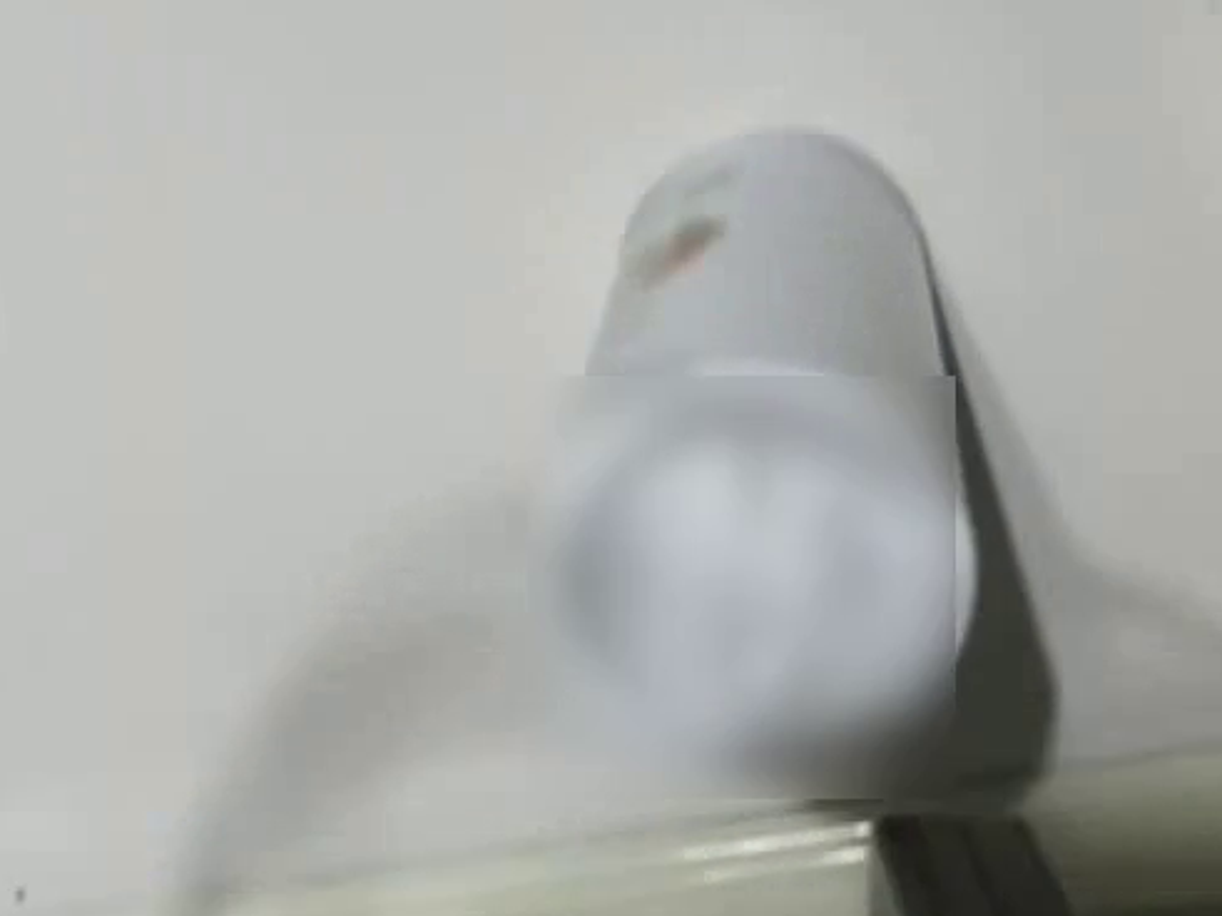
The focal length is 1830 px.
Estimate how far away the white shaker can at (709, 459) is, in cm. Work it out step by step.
Physical size ≈ 3.5 cm
Edge pixels: (558, 459), (956, 459)
Apparent size = 956 - 558 = 398 px
Depth = focal length * physical size / apparent size = 1830 * 3.5 / 398 = 16.1 cm
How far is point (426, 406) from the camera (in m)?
0.255
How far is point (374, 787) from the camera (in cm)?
28.7
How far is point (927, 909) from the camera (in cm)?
14.7
